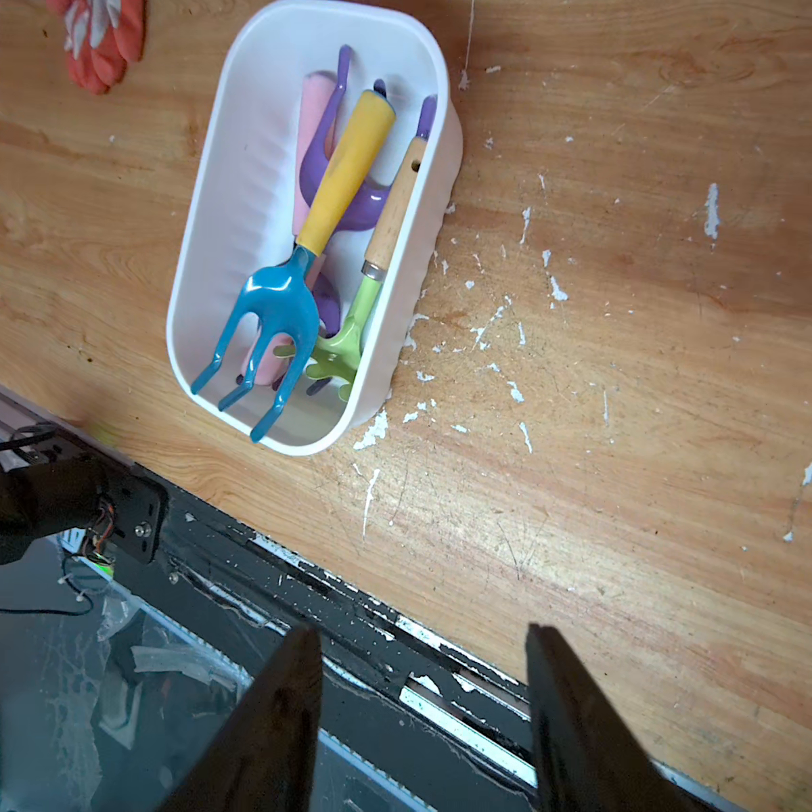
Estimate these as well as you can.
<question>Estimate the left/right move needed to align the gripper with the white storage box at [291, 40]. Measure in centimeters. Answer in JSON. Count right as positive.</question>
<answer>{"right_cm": -9.6}</answer>
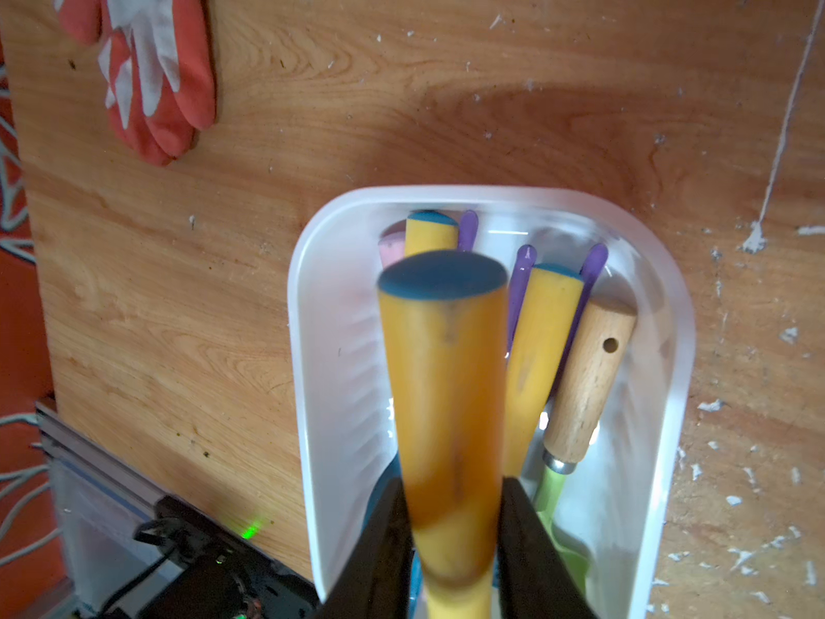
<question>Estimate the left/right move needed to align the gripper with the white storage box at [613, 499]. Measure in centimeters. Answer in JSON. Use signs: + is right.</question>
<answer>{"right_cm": 8.4}</answer>
